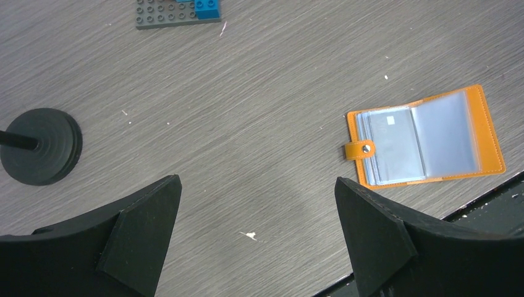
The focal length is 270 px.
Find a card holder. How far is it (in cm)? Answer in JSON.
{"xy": [430, 136], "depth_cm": 32.9}
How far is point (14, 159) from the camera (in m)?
0.358
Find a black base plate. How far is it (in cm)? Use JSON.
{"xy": [39, 166], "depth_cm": 35.7}
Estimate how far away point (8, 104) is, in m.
0.392
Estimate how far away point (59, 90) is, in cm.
39.0
